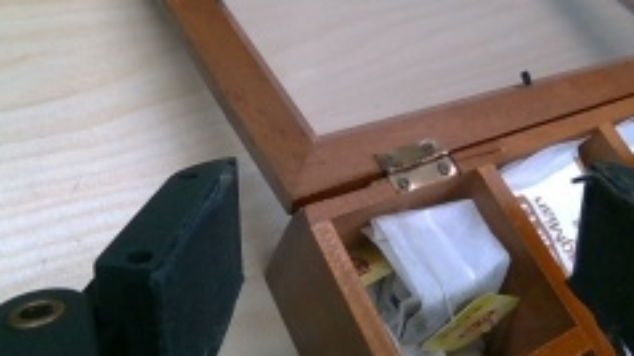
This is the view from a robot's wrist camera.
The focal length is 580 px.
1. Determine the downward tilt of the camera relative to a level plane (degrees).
55°
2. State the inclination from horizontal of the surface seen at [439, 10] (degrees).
0°
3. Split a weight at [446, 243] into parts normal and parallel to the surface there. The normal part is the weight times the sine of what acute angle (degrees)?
77°
